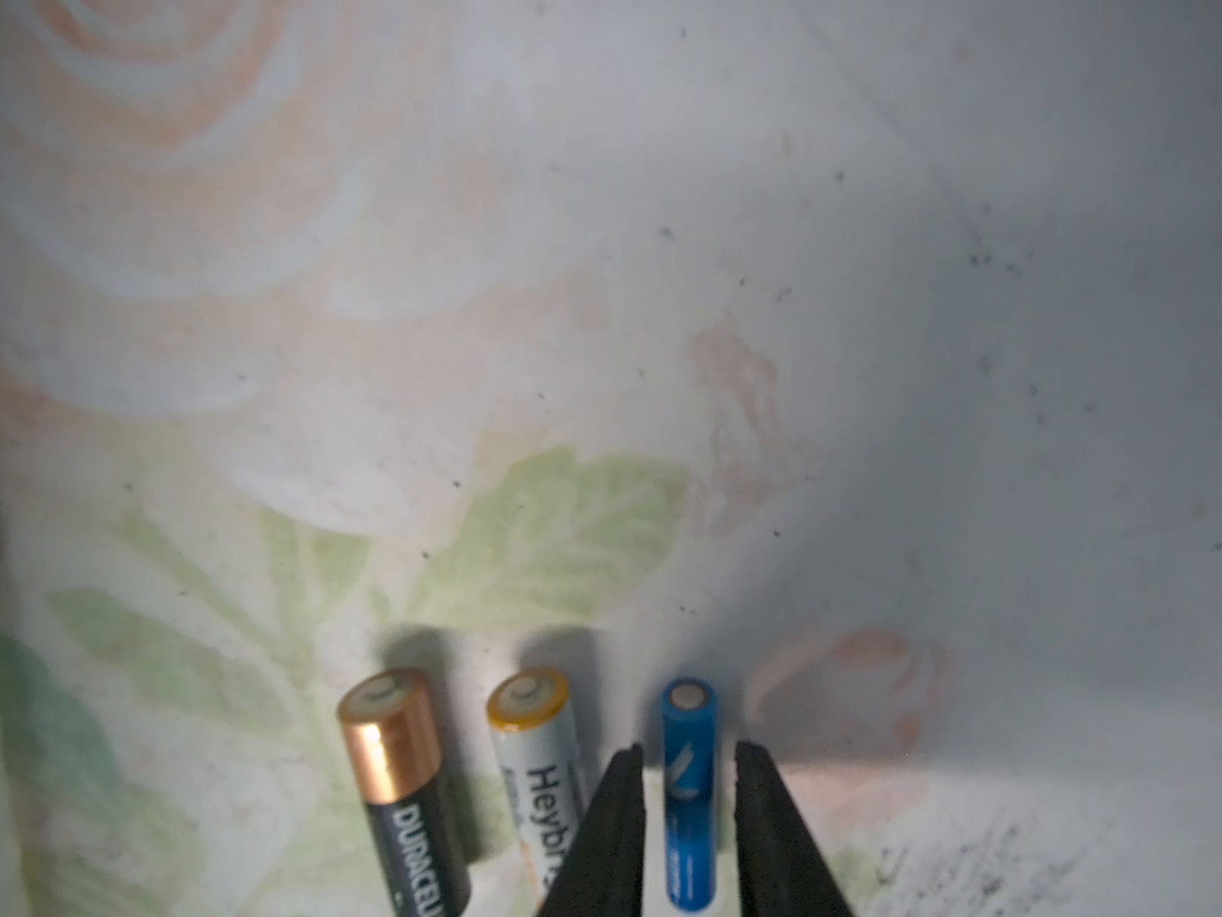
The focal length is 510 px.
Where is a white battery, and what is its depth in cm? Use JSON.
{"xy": [529, 704], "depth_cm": 8.8}
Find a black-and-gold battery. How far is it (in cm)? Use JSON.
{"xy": [387, 720], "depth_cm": 8.7}
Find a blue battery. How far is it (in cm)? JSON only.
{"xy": [687, 704], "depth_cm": 9.2}
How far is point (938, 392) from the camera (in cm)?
8.1
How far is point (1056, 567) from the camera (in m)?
0.088
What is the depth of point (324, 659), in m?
0.097
